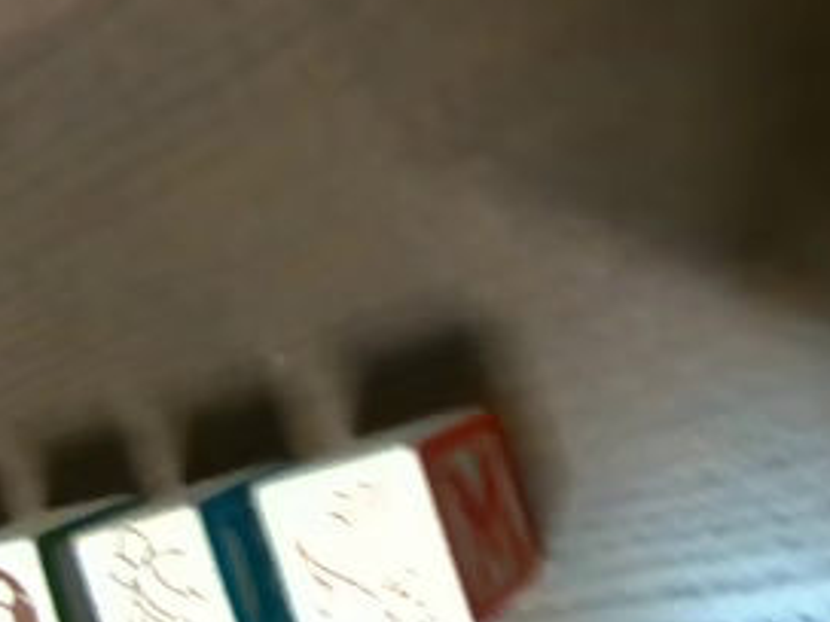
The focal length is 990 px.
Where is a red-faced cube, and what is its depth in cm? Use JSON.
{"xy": [395, 519], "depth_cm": 14.5}
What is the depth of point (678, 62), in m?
0.147
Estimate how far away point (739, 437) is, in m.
0.152
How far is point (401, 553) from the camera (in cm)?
14.6
